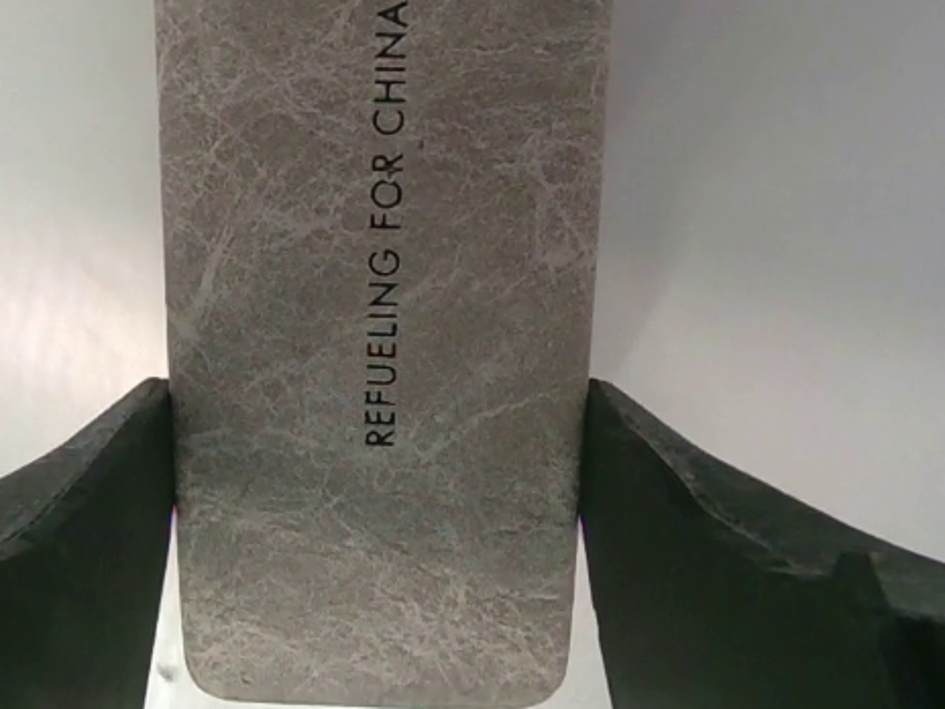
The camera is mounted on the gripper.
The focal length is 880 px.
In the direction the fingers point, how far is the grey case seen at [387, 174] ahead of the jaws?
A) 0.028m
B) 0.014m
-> B) 0.014m
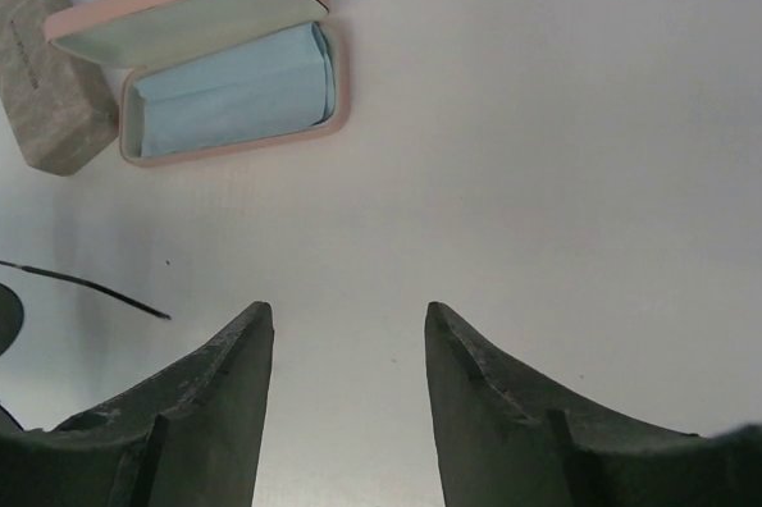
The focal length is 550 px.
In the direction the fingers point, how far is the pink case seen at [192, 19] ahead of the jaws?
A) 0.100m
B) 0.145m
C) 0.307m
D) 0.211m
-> D) 0.211m
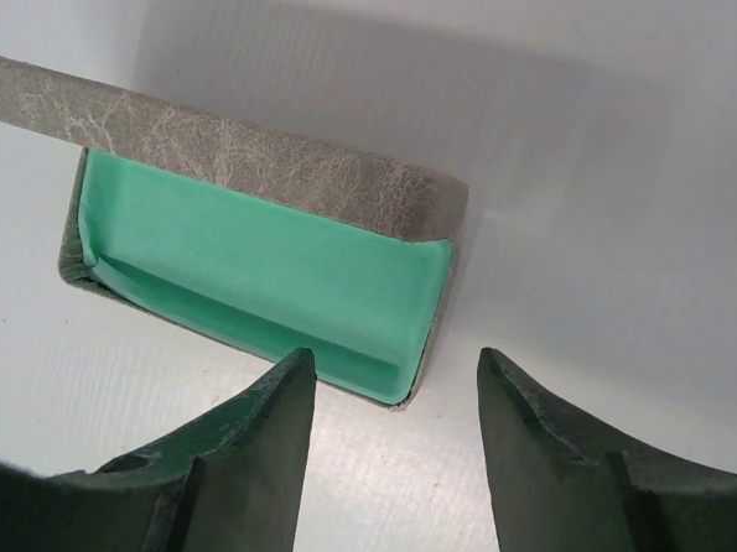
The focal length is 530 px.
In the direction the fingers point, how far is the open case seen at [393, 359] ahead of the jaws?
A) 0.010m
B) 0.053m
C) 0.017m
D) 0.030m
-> D) 0.030m
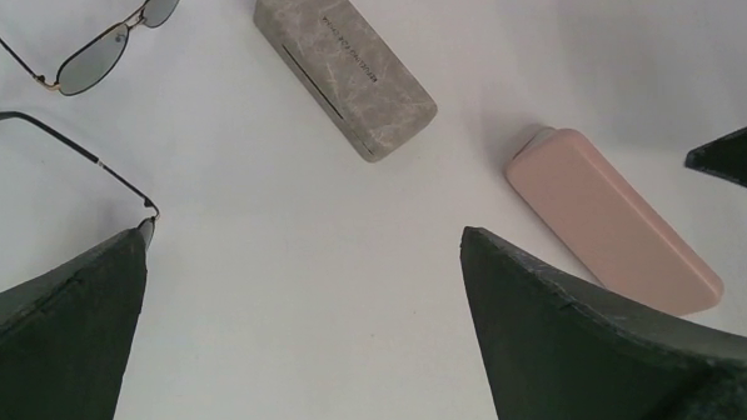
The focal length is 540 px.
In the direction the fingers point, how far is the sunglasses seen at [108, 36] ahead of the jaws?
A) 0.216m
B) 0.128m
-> A) 0.216m
